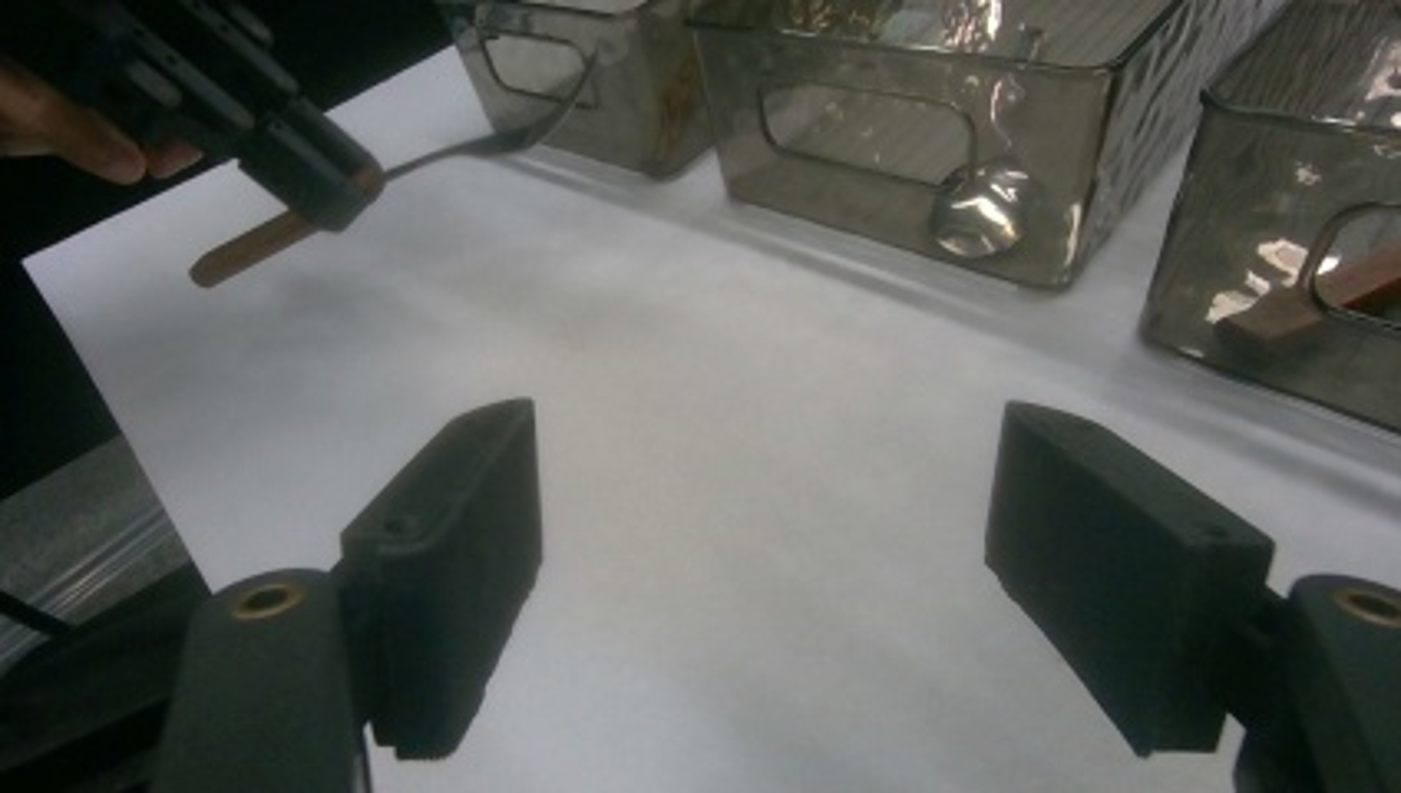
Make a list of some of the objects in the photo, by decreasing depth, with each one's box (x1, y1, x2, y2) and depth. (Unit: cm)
- transparent gray plastic bin: [436, 0, 710, 178]; 31.2 cm
- metal spoon: [928, 26, 1044, 258]; 23.1 cm
- transparent gray plastic bin: [691, 0, 1279, 287]; 20.9 cm
- brown wooden handle utensil: [1216, 245, 1401, 357]; 18.2 cm
- transparent gray plastic bin: [1143, 0, 1401, 430]; 17.4 cm

